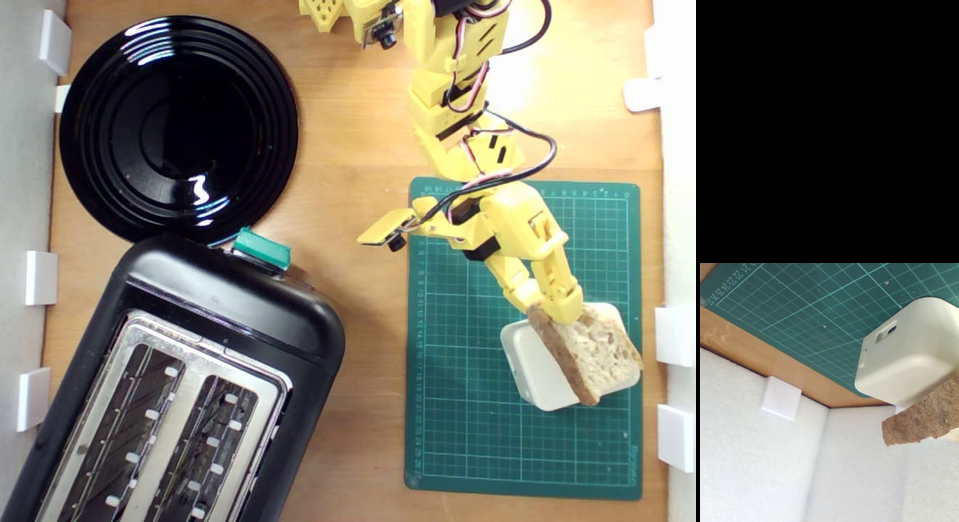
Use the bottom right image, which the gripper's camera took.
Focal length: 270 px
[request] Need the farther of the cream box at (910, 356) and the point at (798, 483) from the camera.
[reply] point at (798, 483)
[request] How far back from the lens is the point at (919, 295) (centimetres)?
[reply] 23.2
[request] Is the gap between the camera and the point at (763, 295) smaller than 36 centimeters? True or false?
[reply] true
